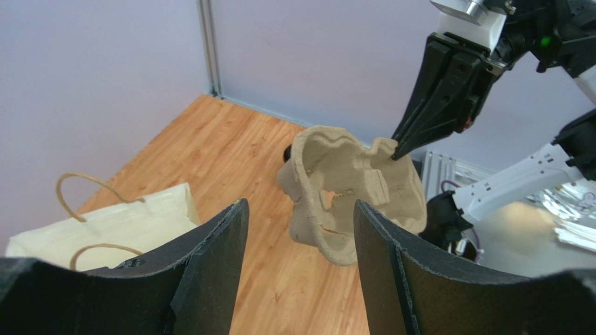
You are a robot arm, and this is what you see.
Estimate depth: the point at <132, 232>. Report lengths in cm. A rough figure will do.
Roughly 44cm.

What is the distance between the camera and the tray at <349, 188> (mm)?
Roughly 269mm.

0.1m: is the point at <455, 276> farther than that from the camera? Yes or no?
No.

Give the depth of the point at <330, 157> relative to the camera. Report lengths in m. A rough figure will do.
Roughly 0.25m.

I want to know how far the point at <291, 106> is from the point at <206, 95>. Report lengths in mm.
Roughly 290mm.

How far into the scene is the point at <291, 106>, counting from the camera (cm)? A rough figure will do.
Roughly 98cm.

